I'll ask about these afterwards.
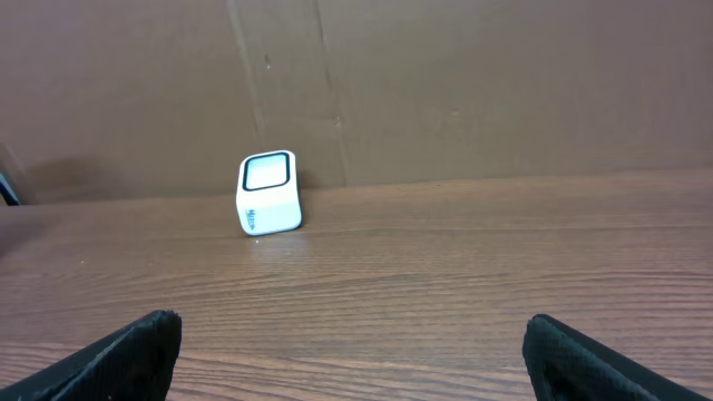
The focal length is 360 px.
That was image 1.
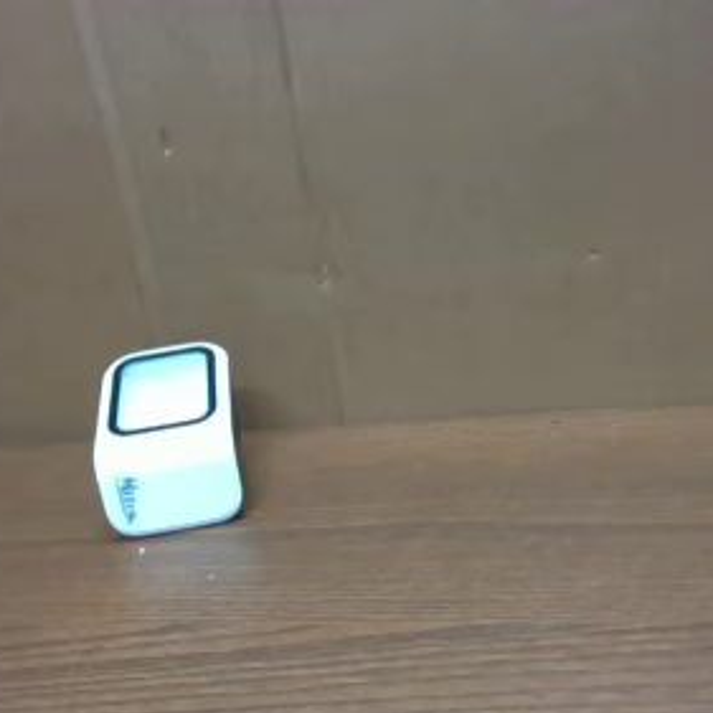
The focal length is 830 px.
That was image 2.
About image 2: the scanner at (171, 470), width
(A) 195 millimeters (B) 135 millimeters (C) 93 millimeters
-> (C) 93 millimeters
